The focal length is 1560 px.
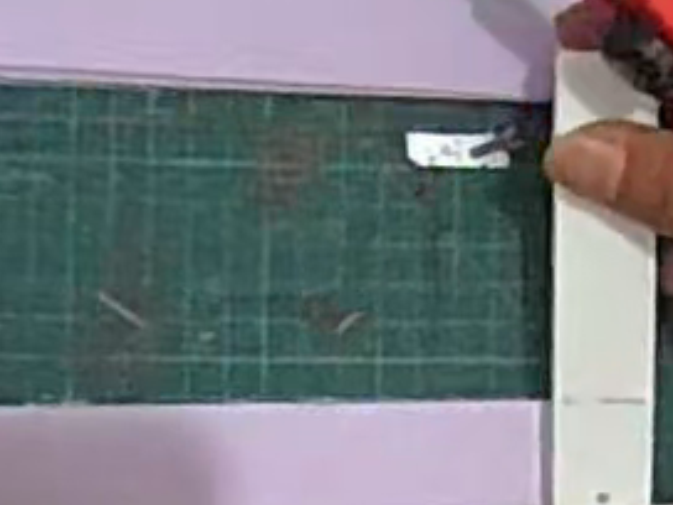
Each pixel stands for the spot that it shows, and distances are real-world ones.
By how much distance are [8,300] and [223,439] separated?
2.59 inches

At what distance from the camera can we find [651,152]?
14.45 inches

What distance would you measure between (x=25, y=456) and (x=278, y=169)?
9.8cm

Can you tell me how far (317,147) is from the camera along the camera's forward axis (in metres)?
0.409

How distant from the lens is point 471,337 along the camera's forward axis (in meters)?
0.409

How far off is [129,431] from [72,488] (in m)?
0.020

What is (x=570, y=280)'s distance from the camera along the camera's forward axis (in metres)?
0.390

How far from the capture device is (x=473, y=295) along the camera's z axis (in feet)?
1.345

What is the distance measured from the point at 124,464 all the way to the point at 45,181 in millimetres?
75

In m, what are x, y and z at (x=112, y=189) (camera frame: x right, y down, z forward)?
(-0.058, -0.016, 0.404)

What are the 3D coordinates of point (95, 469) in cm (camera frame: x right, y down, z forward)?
(-6.2, 5.6, 39.9)

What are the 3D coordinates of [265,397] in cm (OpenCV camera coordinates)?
(-1.8, 3.8, 40.5)

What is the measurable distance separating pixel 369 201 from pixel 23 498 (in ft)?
0.385

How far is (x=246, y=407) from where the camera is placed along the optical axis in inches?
15.92

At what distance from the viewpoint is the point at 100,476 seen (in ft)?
1.309

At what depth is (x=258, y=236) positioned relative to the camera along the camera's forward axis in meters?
0.407

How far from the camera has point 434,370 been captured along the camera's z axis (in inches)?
16.10
